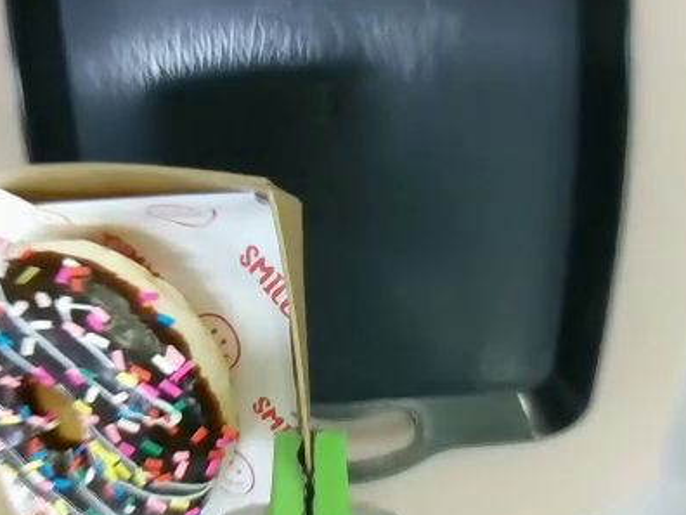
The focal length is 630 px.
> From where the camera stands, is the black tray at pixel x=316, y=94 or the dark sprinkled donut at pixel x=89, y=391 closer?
dark sprinkled donut
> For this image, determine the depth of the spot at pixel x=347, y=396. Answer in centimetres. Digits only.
35.2
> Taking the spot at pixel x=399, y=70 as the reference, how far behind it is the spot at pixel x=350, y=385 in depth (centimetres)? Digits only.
6.4
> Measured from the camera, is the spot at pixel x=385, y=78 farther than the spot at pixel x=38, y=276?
yes
